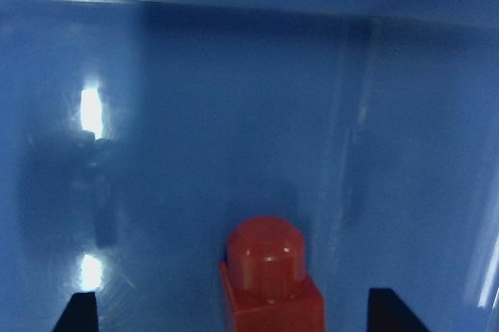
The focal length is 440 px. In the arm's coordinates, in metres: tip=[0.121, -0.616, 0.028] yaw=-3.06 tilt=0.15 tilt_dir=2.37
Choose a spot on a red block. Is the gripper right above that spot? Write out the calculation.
Red block: at (276, 302)
Going straight down, the gripper lands at: (229, 300)
Offset right in the image ≈ 0.015 m
Offset up in the image ≈ 0.004 m
Image right, in the arm's axes = (cos(yaw), sin(yaw)) = (cos(-3.06), sin(-3.06)) = (-0.997, -0.082)
Image up, in the arm's axes = (-sin(yaw), cos(yaw)) = (0.082, -0.997)
Move = offset right × image right + offset up × image up = 0.015 × (-0.997, -0.082) + 0.004 × (0.082, -0.997) = (-0.015, -0.005) m
Target = tip + move = (0.121, -0.616) + (-0.015, -0.005) = (0.106, -0.621) m
Distance to move = √((-0.015)² + (-0.005)²) = 0.016 m
Lined up (within 0.02 m)? 0.016 < 0.02, so yes
